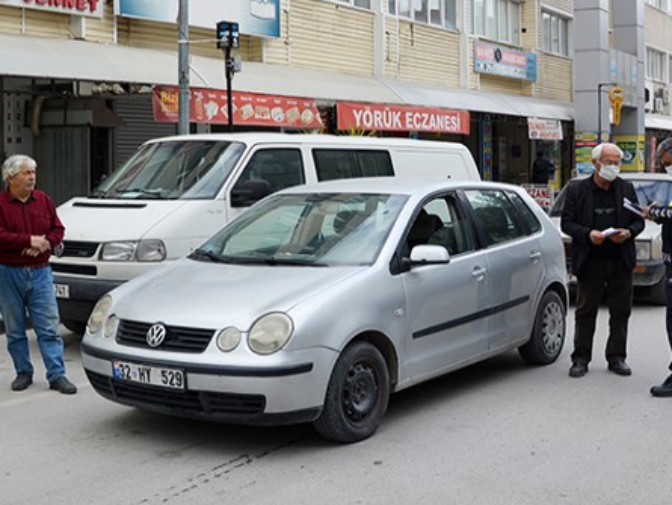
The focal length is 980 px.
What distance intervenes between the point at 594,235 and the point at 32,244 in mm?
4061

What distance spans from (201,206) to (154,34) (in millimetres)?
9895

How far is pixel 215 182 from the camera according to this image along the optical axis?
9.16 metres

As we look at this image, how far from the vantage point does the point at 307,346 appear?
5.30 meters

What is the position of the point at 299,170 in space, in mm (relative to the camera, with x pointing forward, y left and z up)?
(9939, 367, 831)

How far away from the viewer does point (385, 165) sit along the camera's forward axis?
10.9 metres

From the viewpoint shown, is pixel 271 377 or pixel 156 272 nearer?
pixel 271 377

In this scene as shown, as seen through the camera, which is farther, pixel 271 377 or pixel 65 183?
pixel 65 183

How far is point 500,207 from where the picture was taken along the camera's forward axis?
7.62m

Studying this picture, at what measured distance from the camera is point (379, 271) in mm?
5947

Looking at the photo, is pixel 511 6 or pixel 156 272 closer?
pixel 156 272

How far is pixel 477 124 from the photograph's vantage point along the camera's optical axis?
3150cm

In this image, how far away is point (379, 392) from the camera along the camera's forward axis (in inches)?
231

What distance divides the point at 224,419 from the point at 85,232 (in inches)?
148

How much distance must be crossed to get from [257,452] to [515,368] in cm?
303

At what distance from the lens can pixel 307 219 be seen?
21.7ft

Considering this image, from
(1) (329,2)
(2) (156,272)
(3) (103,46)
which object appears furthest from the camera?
(1) (329,2)

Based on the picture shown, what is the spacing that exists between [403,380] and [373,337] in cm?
44

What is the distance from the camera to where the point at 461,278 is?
665 centimetres

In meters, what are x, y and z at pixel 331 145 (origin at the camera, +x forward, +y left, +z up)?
(10.33, 0.05, 1.12)

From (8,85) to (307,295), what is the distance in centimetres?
1279

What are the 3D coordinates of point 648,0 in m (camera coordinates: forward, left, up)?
(47.25, -14.81, 11.92)

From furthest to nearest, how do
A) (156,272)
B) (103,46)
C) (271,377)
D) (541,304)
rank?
(103,46) → (541,304) → (156,272) → (271,377)
